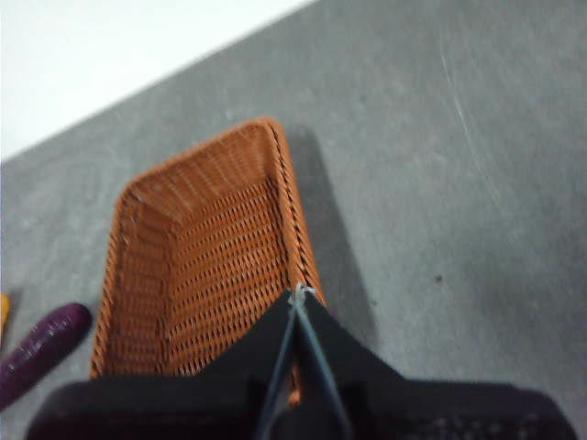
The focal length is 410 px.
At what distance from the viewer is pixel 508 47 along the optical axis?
0.427 meters

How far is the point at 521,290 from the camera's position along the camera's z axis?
0.972 ft

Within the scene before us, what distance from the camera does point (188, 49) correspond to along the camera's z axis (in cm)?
68.3

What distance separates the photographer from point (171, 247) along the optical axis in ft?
1.460

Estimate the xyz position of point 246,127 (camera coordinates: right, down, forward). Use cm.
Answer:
(-5.6, -9.4, 42.8)

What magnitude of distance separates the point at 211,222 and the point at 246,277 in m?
0.090

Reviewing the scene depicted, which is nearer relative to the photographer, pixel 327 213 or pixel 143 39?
pixel 327 213

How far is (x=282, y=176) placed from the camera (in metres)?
0.365

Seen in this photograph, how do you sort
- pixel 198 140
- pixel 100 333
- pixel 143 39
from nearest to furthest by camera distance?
pixel 100 333, pixel 198 140, pixel 143 39

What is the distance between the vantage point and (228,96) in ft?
1.942

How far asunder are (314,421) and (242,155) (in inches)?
15.63

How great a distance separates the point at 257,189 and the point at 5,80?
522 mm

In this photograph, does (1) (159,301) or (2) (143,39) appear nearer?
(1) (159,301)

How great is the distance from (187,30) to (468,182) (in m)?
0.515

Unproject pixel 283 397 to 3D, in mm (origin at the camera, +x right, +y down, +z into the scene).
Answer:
(-4, 44, 101)

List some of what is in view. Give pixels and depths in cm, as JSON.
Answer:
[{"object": "basket", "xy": [211, 247], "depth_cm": 42.0}, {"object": "eggplant", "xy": [41, 348], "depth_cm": 41.6}]

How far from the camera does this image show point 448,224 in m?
0.346

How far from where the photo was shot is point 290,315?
107 mm
